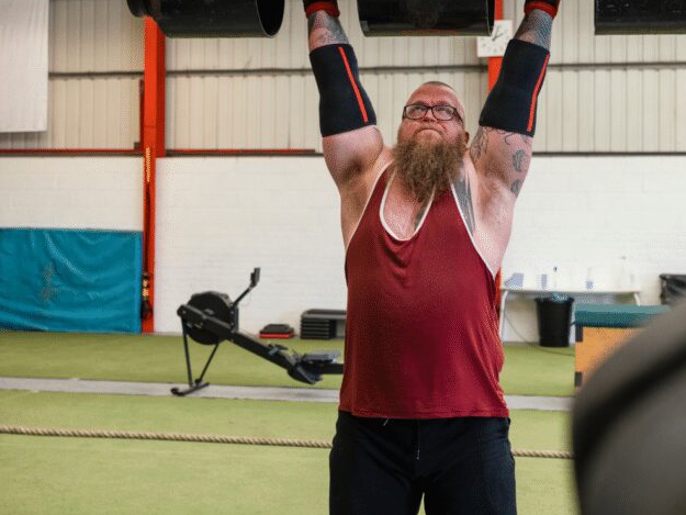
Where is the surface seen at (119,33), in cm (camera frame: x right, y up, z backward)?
(-283, 284, -1112)

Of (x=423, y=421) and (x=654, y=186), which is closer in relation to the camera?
(x=423, y=421)

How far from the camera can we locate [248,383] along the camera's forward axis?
21.6 feet

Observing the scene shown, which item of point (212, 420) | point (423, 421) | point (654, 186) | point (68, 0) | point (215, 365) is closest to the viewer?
point (423, 421)

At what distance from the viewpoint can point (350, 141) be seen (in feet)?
6.68

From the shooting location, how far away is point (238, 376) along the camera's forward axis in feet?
22.8

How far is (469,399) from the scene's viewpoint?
6.19 ft

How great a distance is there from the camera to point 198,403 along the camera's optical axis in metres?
5.83

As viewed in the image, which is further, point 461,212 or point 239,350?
point 239,350

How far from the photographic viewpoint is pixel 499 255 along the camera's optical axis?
1998mm

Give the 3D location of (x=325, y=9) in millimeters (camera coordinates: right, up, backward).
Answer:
(-40, 566, -1970)

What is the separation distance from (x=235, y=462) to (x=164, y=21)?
2.84 meters

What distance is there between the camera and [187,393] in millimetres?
6138

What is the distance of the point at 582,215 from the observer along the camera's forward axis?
31.7ft

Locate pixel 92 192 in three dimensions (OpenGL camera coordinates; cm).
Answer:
(-313, 81, -1105)

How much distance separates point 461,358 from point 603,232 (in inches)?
322

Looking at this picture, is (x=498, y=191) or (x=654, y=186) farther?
(x=654, y=186)

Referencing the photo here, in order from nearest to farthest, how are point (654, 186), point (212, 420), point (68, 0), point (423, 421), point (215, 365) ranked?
point (423, 421), point (212, 420), point (215, 365), point (654, 186), point (68, 0)

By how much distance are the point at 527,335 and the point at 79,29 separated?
6.82 meters

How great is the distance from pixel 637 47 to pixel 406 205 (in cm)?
858

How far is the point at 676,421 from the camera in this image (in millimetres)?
250

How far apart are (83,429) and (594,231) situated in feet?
21.2

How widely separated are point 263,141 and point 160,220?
63.5 inches
